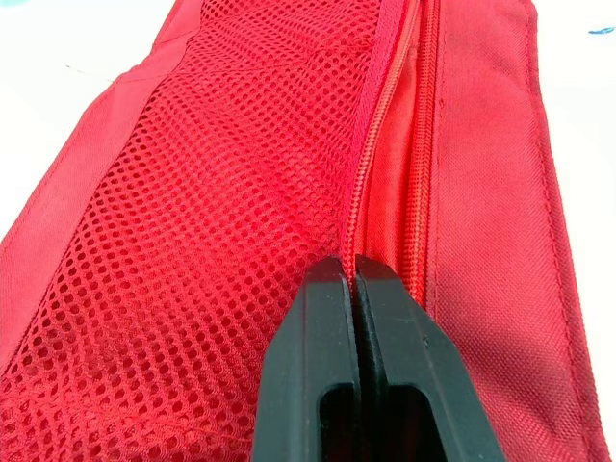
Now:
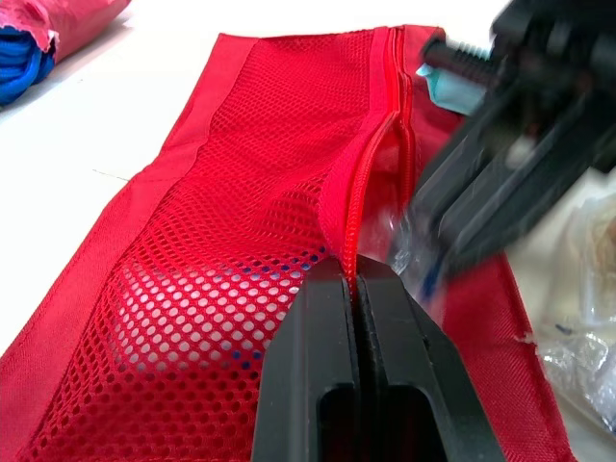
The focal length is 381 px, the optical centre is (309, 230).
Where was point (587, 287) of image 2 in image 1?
out of view
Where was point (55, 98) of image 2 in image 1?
out of view
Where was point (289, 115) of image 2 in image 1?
out of view
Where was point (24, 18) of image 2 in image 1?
out of view
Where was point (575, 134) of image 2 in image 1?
out of view
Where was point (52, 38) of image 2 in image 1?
out of view
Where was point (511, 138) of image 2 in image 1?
out of view
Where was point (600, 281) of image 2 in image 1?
out of view
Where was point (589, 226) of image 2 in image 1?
out of view
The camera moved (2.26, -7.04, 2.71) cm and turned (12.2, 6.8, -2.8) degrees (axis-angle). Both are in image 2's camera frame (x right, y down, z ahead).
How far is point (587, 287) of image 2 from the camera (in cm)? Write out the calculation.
In image 1: out of view, so can't triangulate
Depth ≈ 12.4 cm
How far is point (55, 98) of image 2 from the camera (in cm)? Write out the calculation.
In image 1: out of view, so can't triangulate
Depth ≈ 28.5 cm
